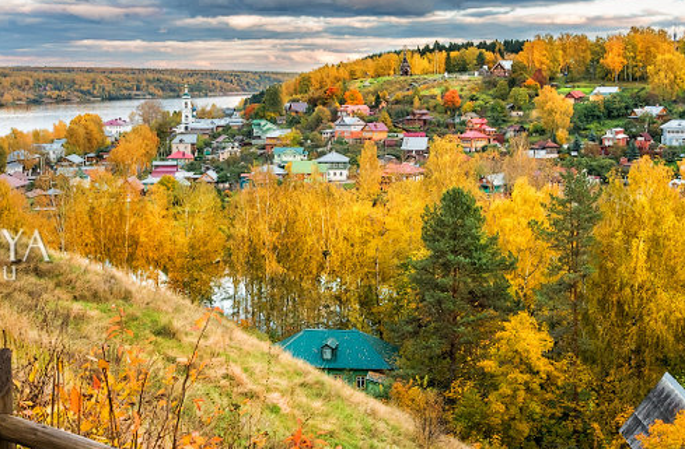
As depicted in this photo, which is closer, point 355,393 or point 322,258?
point 355,393

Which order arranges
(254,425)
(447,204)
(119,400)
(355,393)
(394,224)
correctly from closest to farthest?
(119,400) → (254,425) → (355,393) → (447,204) → (394,224)

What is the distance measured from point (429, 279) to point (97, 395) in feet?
91.7

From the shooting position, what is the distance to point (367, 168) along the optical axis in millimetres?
57851

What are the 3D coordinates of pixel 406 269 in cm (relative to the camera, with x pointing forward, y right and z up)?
(3739, 301, -213)

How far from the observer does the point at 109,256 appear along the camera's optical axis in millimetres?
41632

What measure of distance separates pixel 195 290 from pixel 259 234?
4.83 m

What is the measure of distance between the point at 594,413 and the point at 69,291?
74.3ft

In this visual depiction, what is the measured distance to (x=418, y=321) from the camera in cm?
3375

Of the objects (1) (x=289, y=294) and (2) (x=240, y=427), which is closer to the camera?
(2) (x=240, y=427)

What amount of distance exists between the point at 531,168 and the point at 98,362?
65.6m

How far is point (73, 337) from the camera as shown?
11.9 metres

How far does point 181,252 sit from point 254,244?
12.8 feet

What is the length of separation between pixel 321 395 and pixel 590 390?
1940cm

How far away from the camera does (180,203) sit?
55.8 meters

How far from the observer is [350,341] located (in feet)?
129

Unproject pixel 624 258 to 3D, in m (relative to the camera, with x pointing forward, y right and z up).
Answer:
(34.10, 11.96, -1.47)

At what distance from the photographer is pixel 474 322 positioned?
105 ft

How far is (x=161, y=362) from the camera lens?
1259cm

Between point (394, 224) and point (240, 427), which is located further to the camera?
point (394, 224)

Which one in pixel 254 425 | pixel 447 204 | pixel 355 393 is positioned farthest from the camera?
pixel 447 204

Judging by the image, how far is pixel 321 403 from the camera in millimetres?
15200

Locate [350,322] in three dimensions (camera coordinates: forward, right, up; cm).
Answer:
(4420, 48, -545)
